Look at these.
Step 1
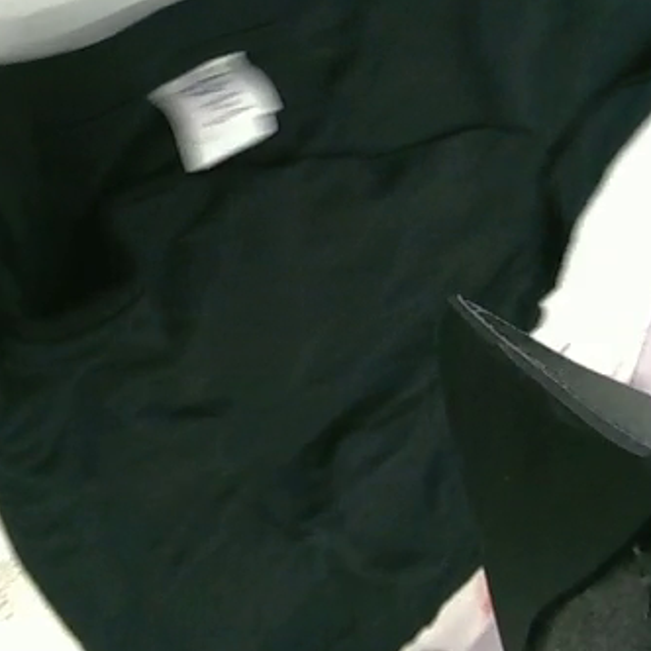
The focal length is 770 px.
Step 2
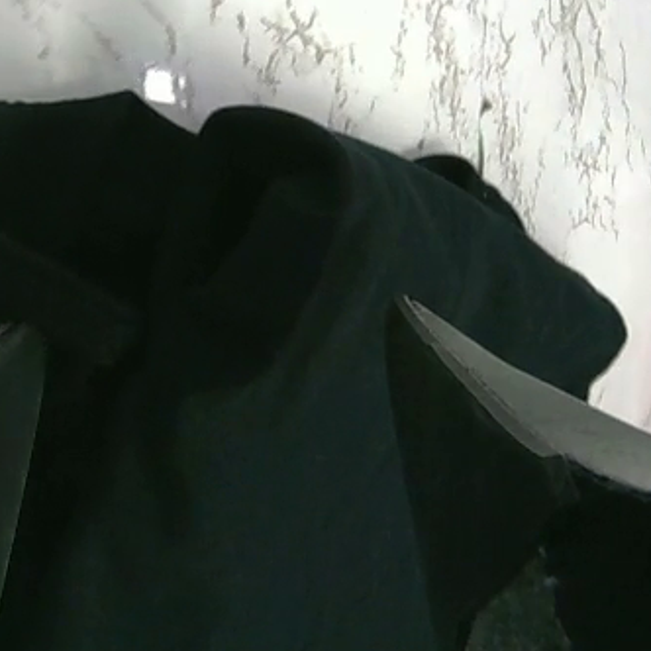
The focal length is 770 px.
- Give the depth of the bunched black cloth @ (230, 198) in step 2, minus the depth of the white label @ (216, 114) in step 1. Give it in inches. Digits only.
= -3.1
